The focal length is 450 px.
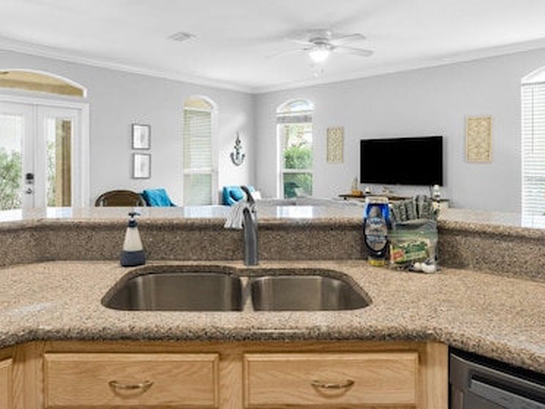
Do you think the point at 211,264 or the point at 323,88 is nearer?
the point at 211,264

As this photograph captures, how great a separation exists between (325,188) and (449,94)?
7.51ft

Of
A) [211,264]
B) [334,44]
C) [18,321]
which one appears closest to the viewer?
[18,321]

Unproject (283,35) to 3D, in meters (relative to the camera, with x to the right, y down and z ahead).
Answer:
(0.11, -1.84, 4.77)

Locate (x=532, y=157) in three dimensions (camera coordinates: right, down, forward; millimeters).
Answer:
(2991, -565, 5431)

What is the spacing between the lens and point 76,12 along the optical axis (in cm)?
384

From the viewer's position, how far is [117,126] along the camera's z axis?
592cm

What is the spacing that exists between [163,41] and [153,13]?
0.95 meters

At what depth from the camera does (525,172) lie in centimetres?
548

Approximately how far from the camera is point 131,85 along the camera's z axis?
6052mm

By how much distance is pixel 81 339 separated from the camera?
1045mm

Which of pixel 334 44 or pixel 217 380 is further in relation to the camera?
pixel 334 44

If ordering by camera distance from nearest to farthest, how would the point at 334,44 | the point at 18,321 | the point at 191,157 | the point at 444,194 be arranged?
1. the point at 18,321
2. the point at 334,44
3. the point at 444,194
4. the point at 191,157

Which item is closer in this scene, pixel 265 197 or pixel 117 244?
pixel 117 244

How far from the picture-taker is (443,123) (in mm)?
6030

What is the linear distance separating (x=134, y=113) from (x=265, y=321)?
5.61m

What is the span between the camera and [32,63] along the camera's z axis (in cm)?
499

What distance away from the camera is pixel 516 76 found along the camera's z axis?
539cm

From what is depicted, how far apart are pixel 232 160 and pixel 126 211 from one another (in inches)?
229

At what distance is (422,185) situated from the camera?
6217 mm

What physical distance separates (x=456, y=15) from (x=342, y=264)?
11.4 feet

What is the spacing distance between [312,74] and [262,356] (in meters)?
6.10

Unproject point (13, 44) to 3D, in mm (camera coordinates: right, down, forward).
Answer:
(-2953, -1821, 4729)
